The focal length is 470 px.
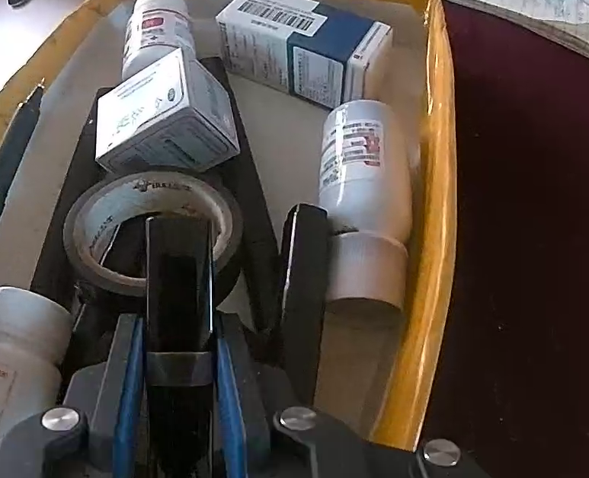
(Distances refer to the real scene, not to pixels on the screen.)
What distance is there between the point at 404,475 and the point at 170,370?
0.06 m

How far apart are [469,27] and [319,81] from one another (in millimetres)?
123

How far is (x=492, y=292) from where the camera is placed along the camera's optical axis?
17.0cm

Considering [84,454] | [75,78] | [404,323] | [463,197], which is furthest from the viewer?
[75,78]

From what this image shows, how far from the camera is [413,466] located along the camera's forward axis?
0.252 feet

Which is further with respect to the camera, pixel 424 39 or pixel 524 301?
pixel 424 39

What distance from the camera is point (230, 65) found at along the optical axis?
21.9cm

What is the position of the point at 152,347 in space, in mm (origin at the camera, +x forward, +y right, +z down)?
(110, -34, 27)

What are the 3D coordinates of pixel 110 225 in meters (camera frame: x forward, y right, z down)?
(0.149, -0.061, -0.004)

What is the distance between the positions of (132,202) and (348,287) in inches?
3.10

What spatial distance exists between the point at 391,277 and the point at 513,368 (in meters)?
0.06

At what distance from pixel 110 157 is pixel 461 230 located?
14.1 cm

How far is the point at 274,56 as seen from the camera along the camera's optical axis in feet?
0.66

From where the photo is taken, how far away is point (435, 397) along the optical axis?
0.500ft

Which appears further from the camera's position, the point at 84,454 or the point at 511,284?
the point at 511,284

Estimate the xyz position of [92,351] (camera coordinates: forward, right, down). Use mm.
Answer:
(133, -61, 36)

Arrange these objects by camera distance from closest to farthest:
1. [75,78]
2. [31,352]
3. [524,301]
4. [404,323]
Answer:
[31,352] < [404,323] < [524,301] < [75,78]

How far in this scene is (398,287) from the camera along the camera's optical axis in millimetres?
143

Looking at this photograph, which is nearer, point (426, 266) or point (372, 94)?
point (426, 266)

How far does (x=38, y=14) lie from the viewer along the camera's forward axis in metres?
1.72

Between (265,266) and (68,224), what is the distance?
65 mm

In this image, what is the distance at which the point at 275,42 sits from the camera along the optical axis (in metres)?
0.19

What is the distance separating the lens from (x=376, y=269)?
0.466 feet
